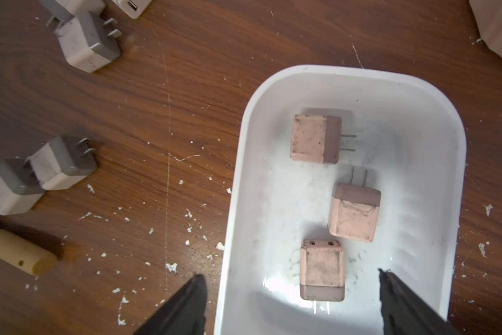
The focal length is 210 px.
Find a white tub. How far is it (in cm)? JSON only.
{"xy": [401, 117], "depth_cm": 19.7}
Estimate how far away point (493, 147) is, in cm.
20.5
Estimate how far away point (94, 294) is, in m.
0.242
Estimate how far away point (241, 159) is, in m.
0.166
